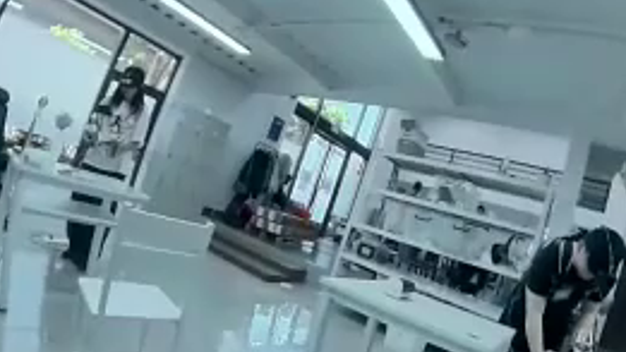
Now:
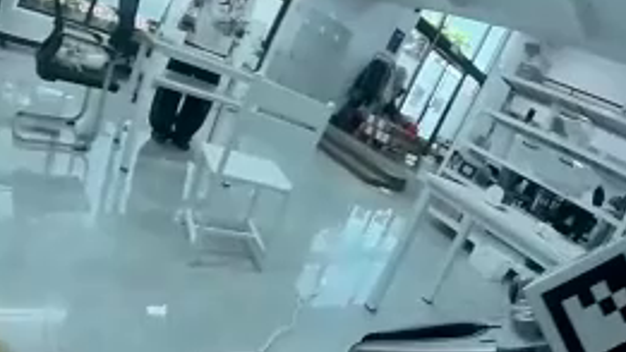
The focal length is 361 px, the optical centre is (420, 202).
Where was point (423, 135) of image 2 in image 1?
[316, 218]
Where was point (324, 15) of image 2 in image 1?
[200, 111]
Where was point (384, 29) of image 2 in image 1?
[263, 119]
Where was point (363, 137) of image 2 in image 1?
[255, 231]
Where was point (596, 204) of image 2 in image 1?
[494, 262]
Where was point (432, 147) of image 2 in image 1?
[328, 227]
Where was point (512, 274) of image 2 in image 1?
[432, 348]
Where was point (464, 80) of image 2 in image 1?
[349, 157]
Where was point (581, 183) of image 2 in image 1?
[477, 244]
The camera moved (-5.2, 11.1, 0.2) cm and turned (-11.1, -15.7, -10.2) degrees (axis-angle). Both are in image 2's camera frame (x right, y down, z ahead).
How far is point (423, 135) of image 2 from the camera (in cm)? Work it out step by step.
Match in image 1: (316, 218)
Lens distortion: small
Corrected for the turn = (316, 218) rotated by (11.1, 15.7, 10.2) degrees = (422, 139)
Parallax in y = 139 - 135 = 4 px, too small to triangulate
Estimated depth ~ 511.7 cm
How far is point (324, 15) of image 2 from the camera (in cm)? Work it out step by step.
Match in image 1: (200, 111)
Lens distortion: too large to triangulate
Estimated depth ~ 458.7 cm
